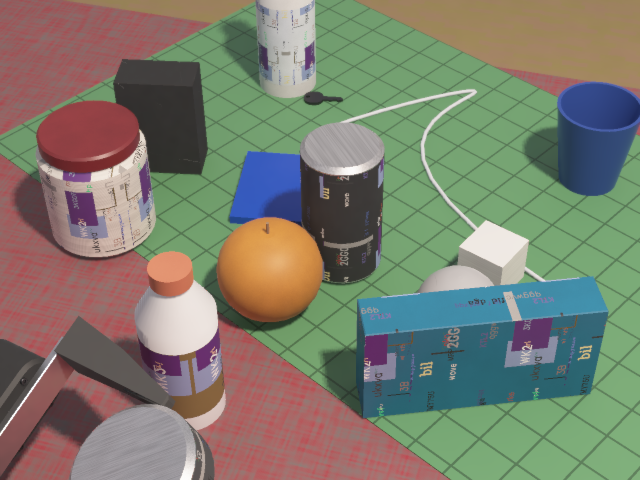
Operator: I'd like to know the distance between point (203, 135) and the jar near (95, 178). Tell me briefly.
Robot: Somewhere around 16.7 centimetres.
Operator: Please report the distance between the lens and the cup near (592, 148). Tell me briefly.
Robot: That's 98.8 centimetres.
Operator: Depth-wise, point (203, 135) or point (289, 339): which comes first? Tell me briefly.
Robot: It looks like point (289, 339) is nearer.
